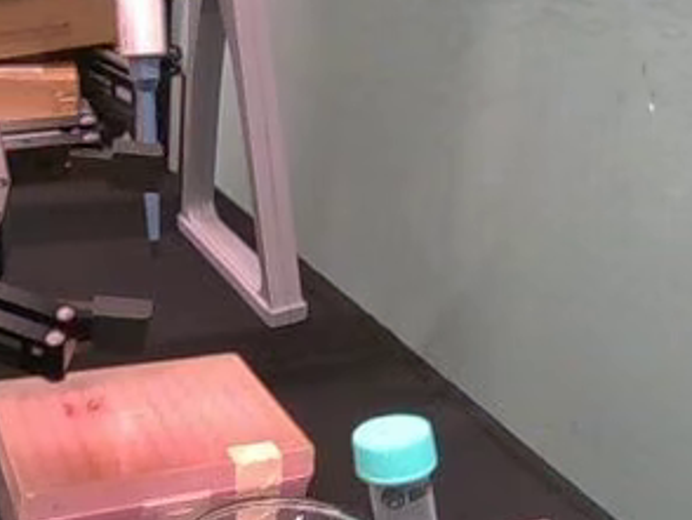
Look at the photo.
### Assess if the spot at pixel (253, 245) is at a larger distance from the camera than the spot at pixel (471, 321).
No

### Give me the depth of the spot at pixel (535, 290). Report lengths in millimeters.
1003 mm

### So which is further, the spot at pixel (420, 184) or the spot at pixel (606, 147)?
The spot at pixel (420, 184)

